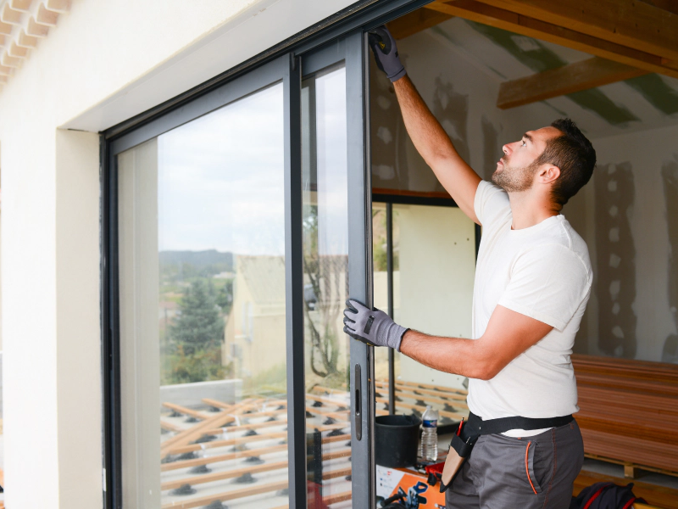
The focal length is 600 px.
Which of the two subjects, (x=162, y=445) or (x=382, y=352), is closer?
(x=162, y=445)

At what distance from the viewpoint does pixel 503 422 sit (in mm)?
1733

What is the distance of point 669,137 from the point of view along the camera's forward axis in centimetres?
554

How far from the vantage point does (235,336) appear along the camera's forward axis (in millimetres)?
4290

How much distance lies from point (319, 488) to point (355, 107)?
1.15m

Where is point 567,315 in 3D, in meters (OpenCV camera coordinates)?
(0.62, 0.17, 1.63)

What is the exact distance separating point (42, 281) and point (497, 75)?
14.4ft

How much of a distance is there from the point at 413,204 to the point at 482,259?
11.0 feet

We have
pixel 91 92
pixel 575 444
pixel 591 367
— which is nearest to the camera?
pixel 575 444

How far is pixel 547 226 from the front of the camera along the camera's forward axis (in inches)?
68.9

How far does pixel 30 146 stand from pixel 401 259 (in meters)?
3.67

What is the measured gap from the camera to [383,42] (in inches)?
72.3

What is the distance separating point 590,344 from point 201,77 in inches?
204

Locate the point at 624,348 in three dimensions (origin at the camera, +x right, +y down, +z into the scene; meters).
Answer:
(2.81, 0.92, 5.85)

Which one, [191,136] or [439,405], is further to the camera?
[439,405]

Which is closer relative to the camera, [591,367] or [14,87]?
[14,87]

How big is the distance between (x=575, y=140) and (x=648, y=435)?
3.46m

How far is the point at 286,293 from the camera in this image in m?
1.92

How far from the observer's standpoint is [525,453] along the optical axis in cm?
169

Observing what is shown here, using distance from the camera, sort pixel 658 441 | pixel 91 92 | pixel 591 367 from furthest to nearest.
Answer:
pixel 591 367, pixel 658 441, pixel 91 92

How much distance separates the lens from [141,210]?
298cm

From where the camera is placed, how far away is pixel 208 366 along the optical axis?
4035mm

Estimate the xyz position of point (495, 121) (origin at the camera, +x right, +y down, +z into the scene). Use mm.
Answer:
(1513, -1283, 5774)
